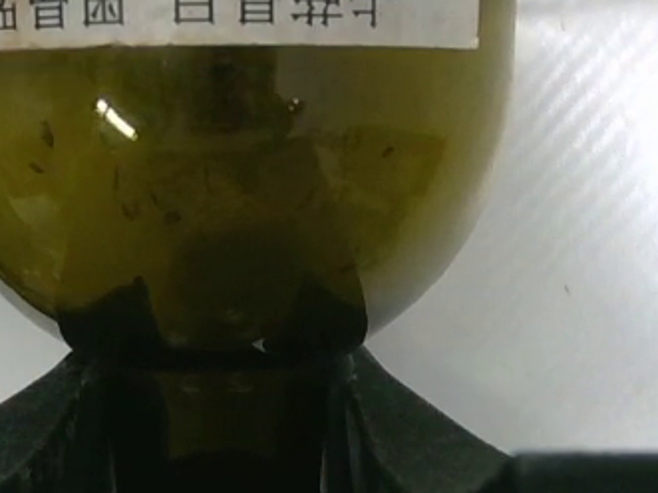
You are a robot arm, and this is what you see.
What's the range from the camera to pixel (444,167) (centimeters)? Around 9.8 cm
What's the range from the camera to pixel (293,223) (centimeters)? Around 8.9 cm
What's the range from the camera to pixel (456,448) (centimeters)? Around 8.5 cm
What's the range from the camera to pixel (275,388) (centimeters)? Around 10.2 cm
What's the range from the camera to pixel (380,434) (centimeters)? Around 8.9 cm
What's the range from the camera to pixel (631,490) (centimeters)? Around 3.5 cm
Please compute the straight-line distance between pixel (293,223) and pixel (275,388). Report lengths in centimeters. Around 2.5 cm
